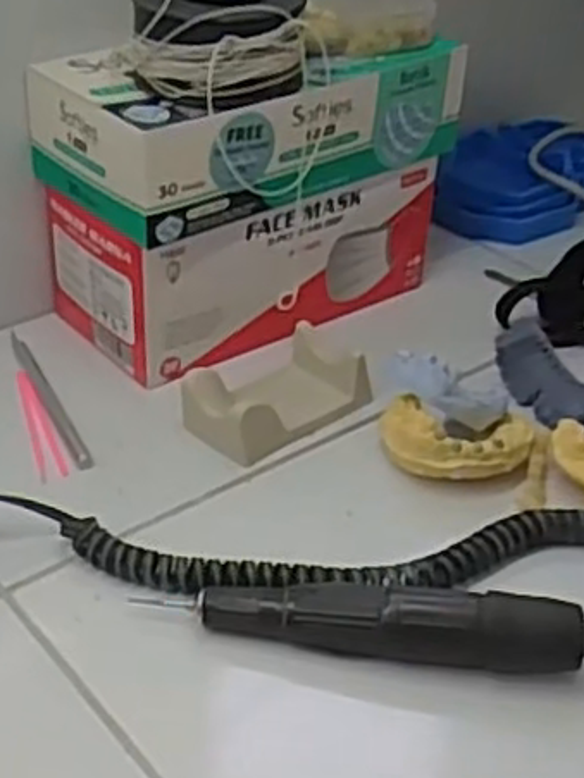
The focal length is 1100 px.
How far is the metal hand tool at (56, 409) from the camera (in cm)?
59.2
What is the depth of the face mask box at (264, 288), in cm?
64.5
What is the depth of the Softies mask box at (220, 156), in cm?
60.0
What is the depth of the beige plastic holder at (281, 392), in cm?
56.6
